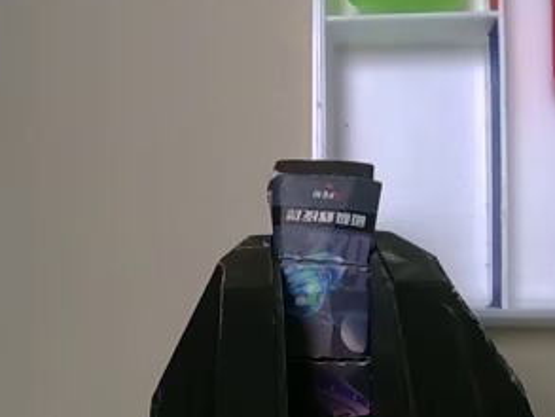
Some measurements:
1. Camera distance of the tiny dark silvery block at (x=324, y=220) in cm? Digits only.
11.1
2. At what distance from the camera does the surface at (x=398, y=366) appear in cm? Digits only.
9.0
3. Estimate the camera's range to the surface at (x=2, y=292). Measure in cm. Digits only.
16.9
